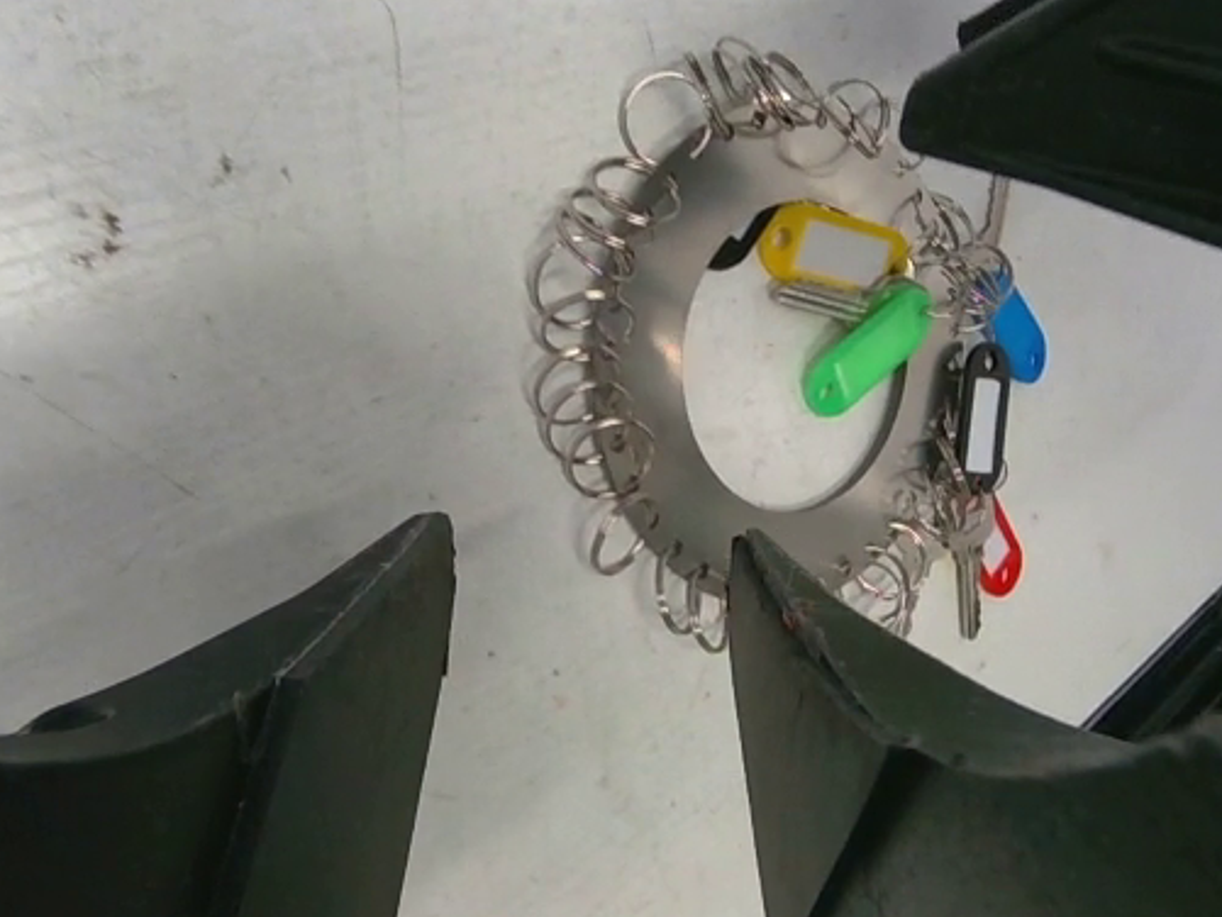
Query: Which half of the photo, left or right, would you crop off to keep the green tag at pixel 854,367?
[A] right
[B] left
Result: [B] left
Query: Where would you grab the green tag at pixel 854,367, its right or left side, to pull it in toward the middle of the image?
[A] right
[B] left
Result: [B] left
